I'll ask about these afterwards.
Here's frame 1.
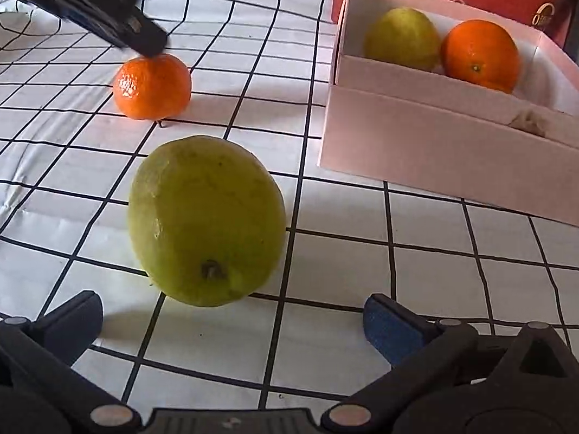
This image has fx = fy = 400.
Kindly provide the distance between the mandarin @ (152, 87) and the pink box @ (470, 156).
18.0 cm

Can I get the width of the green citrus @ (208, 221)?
5.1 cm

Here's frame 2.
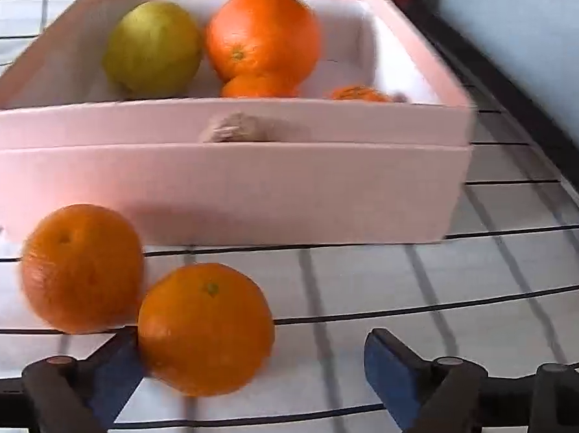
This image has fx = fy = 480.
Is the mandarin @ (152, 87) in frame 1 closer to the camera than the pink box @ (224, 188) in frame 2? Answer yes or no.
no

